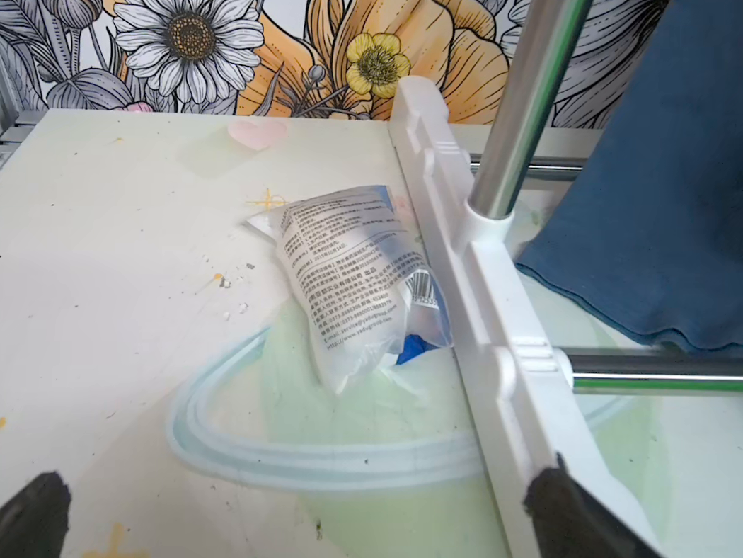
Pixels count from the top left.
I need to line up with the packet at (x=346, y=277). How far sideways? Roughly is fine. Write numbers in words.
Right: two centimetres.
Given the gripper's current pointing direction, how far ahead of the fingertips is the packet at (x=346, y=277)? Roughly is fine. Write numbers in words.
Fifteen centimetres.
